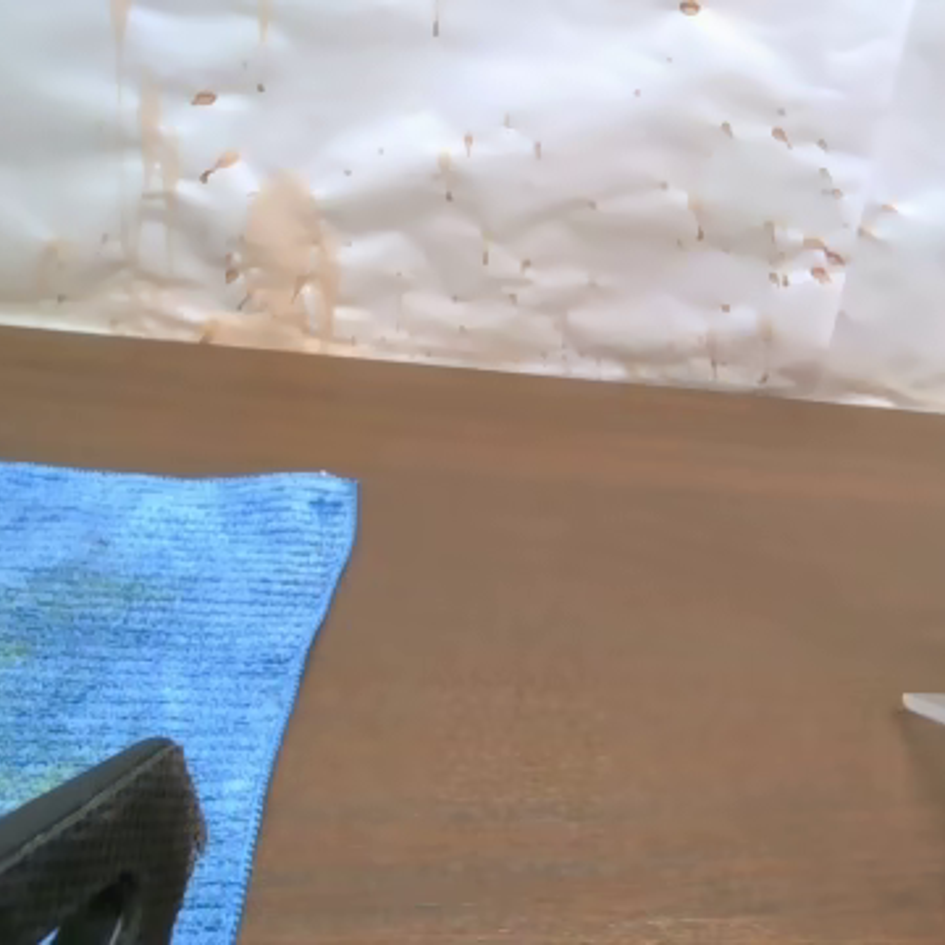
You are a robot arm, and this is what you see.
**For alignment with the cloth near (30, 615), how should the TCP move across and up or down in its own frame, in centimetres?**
Left by 23.3 cm and down by 12.5 cm

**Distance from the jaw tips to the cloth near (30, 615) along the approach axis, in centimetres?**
18.9 cm

